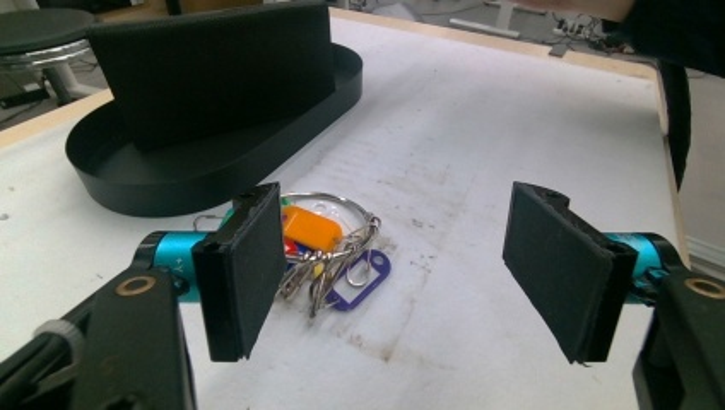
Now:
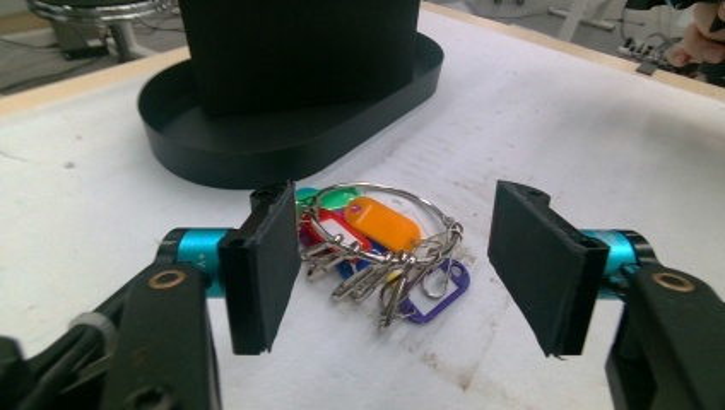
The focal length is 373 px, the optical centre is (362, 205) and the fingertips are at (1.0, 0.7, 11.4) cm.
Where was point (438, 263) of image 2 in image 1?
[357, 255]
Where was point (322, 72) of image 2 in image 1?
[247, 95]
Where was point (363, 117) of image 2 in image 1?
[289, 131]
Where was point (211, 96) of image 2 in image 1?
[142, 132]
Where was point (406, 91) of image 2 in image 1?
[329, 101]
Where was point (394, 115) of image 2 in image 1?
[320, 126]
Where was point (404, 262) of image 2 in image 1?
[320, 258]
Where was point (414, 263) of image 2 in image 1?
[331, 258]
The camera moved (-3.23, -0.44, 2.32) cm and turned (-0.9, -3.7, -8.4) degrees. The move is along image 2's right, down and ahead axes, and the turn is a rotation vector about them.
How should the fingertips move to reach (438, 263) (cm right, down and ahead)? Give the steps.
Same point in image 1: (357, 255)
Lens distortion: small
With the camera's turn undone = (357, 255) rotated by (0.9, 3.7, 8.4) degrees = (374, 250)
Shift in x = 374 − 438 = -64 px
Pixels from centre = 374 − 362 = 12 px
Depth = (focal length × move right − pixels from centre × move ahead) ÷ shift = (373 × (-3.23) − 12 × 2.32) ÷ (-64) = (-1204.79 − 27.84) ÷ (-64) = -1232.63 ÷ (-64) = 19.3 cm
Right of the camera = (x − centre x) × depth ÷ focal length = (438 − 362) × 19.3 ÷ 373 = 3.9 cm
Down from the camera = (y − centre y) × depth ÷ focal length = (263 − 205) × 19.3 ÷ 373 = 3.0 cm
Offset = (right, down, depth) − fingertips = (3.9, 3.0, 19.3) − (1.0, 0.7, 11.4) = (2.9, 2.3, 7.9) cm
Between the fingers? no
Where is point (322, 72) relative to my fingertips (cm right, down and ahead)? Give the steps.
Same point in image 1: (247, 95)
Lens distortion: small
With the camera's turn undone = (247, 95) rotated by (0.9, 3.7, 8.4) degrees = (290, 77)
Shift in x = 290 − 322 = -32 px
Pixels from centre = 290 − 362 = -72 px
Depth = (focal length × move right − pixels from centre × move ahead) ÷ shift = (373 × (-3.23) − (-72) × 2.32) ÷ (-32) = (-1204.79 − (-167.04)) ÷ (-32) = -1037.75 ÷ (-32) = 32.4 cm
Right of the camera = (x − centre x) × depth ÷ focal length = (322 − 362) × 32.4 ÷ 373 = -3.5 cm
Down from the camera = (y − centre y) × depth ÷ focal length = (72 − 205) × 32.4 ÷ 373 = -11.6 cm
Offset = (right, down, depth) − fingertips = (-3.5, -11.6, 32.4) − (1.0, 0.7, 11.4) = (-4.5, -12.3, 21.0) cm
Between the fingers? no
